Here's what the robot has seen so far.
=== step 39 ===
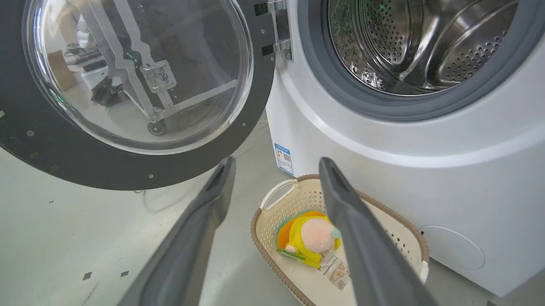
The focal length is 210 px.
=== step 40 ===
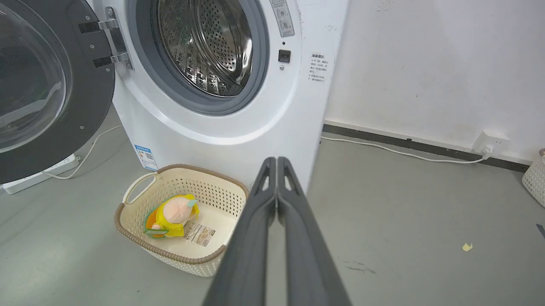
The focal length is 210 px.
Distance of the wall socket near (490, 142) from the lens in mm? 847 millimeters
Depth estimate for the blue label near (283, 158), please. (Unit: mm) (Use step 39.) 688 millimeters
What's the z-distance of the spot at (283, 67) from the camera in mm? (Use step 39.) 504 millimeters
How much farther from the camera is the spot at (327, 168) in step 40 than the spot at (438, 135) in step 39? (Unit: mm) 560 millimeters
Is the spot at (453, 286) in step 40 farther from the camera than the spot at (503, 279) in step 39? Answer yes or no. yes
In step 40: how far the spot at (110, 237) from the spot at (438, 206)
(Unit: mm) 1111 millimeters
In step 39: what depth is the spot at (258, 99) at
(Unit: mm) 491 millimeters
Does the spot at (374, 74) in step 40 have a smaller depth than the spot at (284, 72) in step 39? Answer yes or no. no
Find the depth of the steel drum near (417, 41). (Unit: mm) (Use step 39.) 581 millimeters
